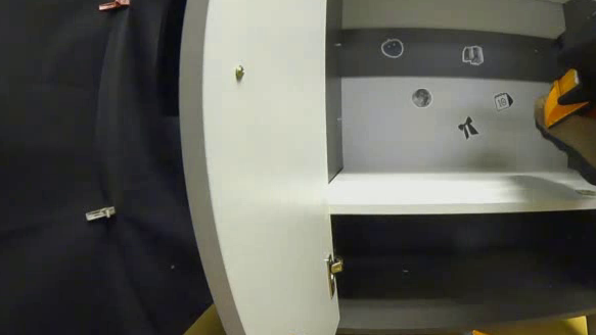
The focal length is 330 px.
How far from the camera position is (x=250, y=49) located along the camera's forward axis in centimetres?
19.7

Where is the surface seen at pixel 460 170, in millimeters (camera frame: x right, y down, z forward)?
(319, 4, 589)

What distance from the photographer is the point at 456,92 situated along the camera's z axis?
590 millimetres

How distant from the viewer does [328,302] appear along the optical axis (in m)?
0.372

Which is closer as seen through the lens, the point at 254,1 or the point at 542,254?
the point at 254,1

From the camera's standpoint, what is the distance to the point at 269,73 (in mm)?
229

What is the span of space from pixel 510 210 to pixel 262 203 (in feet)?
0.998

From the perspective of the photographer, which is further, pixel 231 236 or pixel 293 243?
pixel 293 243

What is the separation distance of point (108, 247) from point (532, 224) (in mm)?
1141

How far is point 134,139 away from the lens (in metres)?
0.913

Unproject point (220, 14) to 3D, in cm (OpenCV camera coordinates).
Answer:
(-4.7, -9.2, 15.6)

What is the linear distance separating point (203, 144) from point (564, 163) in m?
0.731

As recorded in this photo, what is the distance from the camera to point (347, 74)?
0.638m

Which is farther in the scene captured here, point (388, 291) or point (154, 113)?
point (154, 113)

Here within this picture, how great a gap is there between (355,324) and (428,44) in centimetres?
60.1

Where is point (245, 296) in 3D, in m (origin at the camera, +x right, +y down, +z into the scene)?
(-0.036, 0.087, 0.184)

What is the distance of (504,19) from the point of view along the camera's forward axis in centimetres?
53.5

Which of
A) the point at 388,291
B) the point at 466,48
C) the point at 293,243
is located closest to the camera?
the point at 293,243

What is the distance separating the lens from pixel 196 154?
15.8 centimetres

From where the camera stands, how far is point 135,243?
903 millimetres

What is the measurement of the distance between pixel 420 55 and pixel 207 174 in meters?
0.586

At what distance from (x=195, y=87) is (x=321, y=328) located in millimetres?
317

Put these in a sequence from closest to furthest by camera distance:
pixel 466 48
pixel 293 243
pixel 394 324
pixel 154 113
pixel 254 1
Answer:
pixel 254 1 < pixel 293 243 < pixel 394 324 < pixel 466 48 < pixel 154 113
